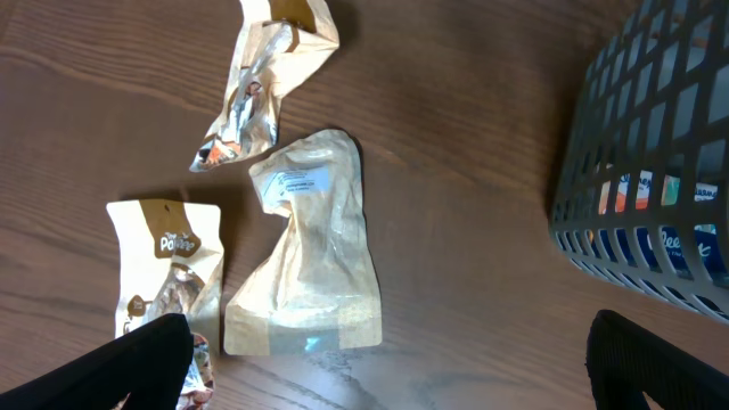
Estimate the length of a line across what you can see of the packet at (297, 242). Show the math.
Actual span ≈ 20.6 cm
Endpoints: (291, 145), (304, 350)
Span in the image = √((304 − 291)² + (350 − 145)²) = 205 px
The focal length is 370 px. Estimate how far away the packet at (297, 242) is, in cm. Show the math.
Depth = focal length × actual span / span in the image = 370 × 20.6 / 205 = 37.2 cm
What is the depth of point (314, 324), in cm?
36.9
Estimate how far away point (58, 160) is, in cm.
42.3
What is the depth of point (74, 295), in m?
0.406
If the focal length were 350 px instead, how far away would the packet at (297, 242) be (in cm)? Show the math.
Depth = focal length × actual span / span in the image = 350 × 20.6 / 205 = 35.2 cm
